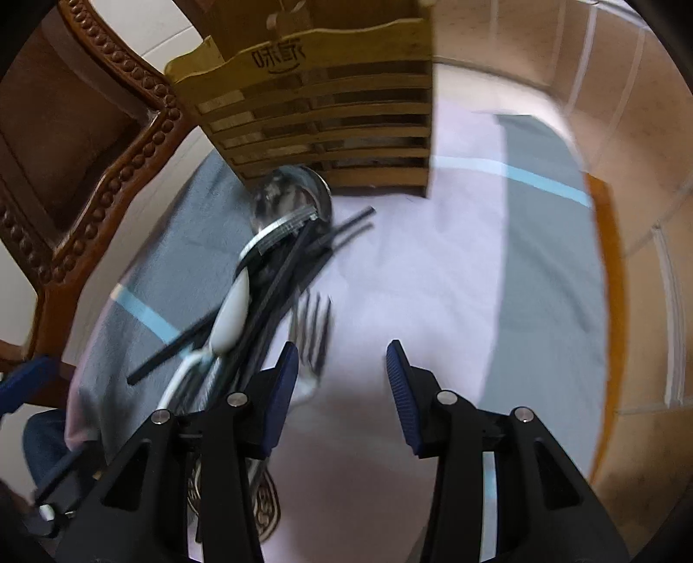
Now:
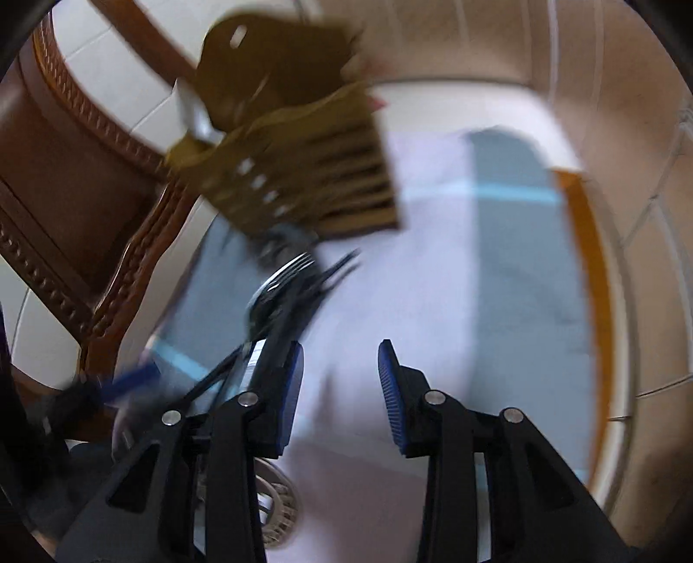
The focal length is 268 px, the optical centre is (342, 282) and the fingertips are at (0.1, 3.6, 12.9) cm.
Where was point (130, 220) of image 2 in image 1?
[110, 147]
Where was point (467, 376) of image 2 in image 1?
[482, 370]
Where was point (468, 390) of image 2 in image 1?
[481, 385]
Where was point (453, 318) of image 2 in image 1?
[473, 303]
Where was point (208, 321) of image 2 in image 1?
[185, 273]
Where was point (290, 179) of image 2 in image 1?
[313, 112]
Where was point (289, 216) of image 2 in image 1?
[299, 158]
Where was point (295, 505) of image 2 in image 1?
[273, 500]
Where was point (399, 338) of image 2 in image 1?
[413, 318]
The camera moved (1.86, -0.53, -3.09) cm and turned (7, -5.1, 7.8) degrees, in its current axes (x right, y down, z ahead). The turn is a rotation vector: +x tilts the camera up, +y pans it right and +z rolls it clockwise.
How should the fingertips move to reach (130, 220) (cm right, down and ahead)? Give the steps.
Same point in image 1: (110, 147)
Lens distortion: too large to triangulate
Depth by eye ≈ 18.6 cm
Right of the camera ≈ -19.8 cm
Down from the camera ≈ -5.8 cm
From the fingertips = (right, down, depth) - fingertips = (-19.8, -5.8, 18.6) - (0.1, 3.6, 12.9) = (-19.9, -9.4, 5.7) cm
Between the fingers? no
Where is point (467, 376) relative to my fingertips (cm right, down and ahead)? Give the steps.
Same point in image 1: (482, 370)
Lens distortion: too large to triangulate
Depth by eye ≈ 14.0 cm
Right of the camera ≈ 7.5 cm
Down from the camera ≈ 5.6 cm
From the fingertips = (right, down, depth) - fingertips = (7.5, 5.6, 14.0) - (0.1, 3.6, 12.9) = (7.4, 2.0, 1.1) cm
Between the fingers? no
